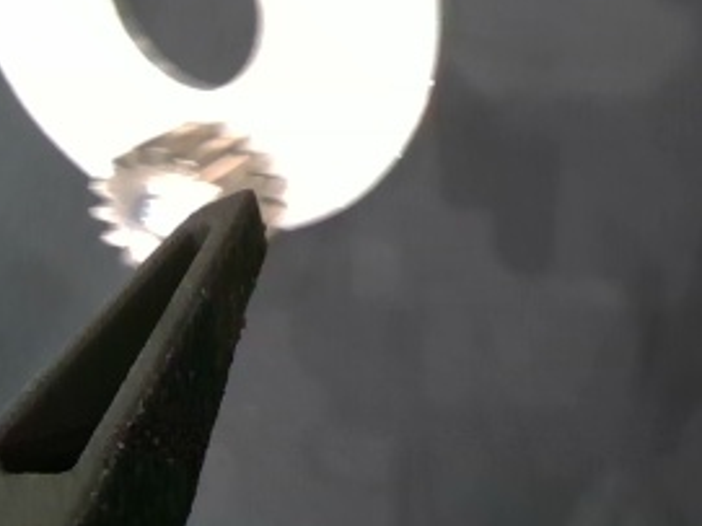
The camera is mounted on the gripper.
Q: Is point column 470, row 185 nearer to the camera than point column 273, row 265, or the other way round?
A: point column 470, row 185
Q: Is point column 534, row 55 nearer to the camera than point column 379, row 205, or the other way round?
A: point column 534, row 55
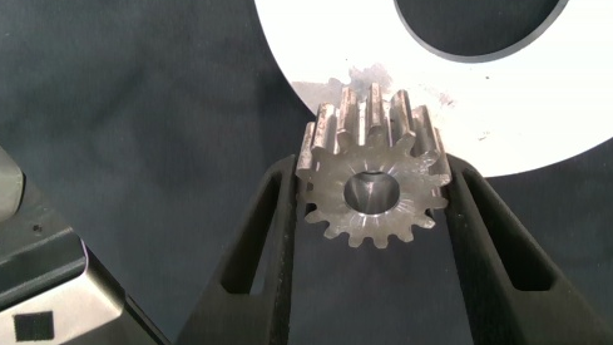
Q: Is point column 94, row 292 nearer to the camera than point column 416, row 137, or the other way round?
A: point column 416, row 137
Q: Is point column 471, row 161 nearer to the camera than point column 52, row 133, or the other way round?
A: point column 471, row 161
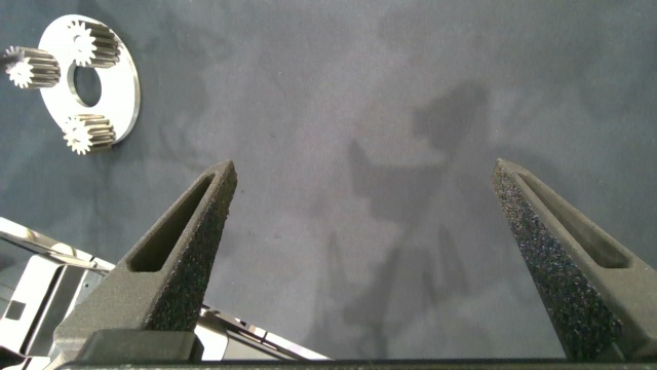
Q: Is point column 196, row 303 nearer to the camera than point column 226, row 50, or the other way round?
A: point column 196, row 303
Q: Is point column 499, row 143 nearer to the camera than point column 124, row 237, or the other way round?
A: point column 499, row 143
